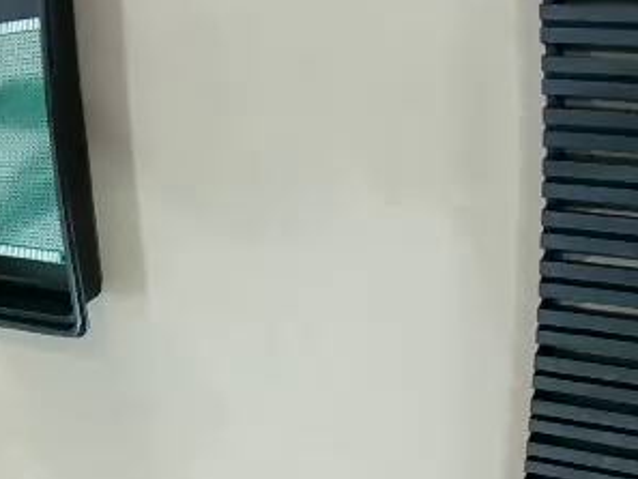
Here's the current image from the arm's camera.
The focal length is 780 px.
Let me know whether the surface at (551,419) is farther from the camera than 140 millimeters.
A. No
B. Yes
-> B. Yes
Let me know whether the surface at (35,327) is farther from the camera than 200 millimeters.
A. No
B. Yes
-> B. Yes
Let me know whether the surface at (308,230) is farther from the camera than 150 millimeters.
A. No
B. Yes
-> B. Yes
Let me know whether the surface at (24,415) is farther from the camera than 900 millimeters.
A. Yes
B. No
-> B. No
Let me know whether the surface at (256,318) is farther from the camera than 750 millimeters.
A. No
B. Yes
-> A. No
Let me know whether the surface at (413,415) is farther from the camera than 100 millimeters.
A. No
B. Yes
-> B. Yes
